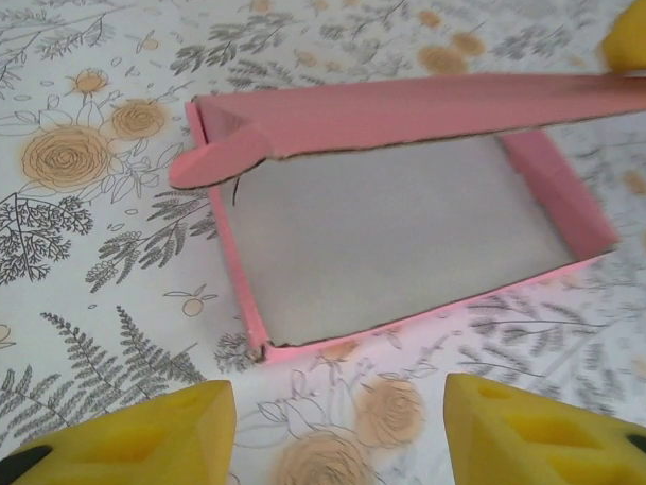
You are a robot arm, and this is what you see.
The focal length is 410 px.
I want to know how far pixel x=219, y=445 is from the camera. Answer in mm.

That's 84 mm.

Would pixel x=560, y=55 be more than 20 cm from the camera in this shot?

yep

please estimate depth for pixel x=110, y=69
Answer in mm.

Close to 243 mm.

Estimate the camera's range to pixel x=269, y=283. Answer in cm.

About 19.5 cm.

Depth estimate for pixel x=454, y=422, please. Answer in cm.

Roughly 8.5 cm.

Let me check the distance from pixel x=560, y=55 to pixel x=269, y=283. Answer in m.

It comes to 0.335 m.

